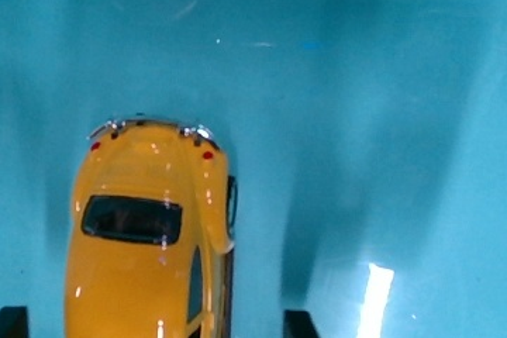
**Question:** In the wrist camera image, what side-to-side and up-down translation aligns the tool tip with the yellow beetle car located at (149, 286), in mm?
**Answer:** 1 to the left, 24 up

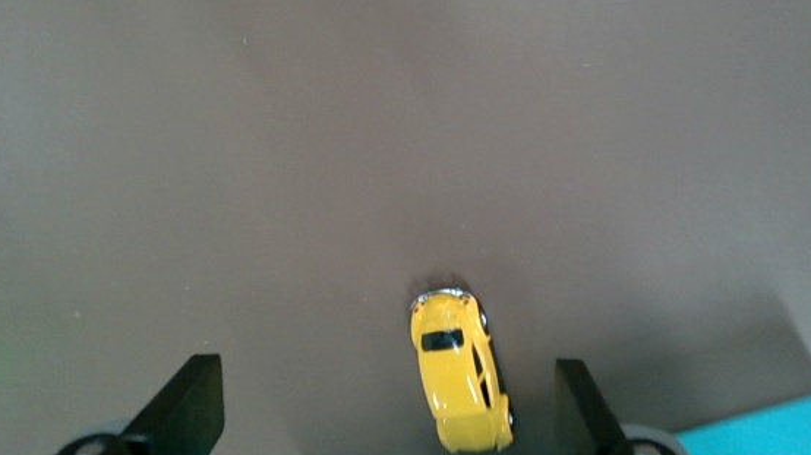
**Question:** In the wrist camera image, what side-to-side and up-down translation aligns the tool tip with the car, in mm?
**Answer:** 30 to the right, 79 down

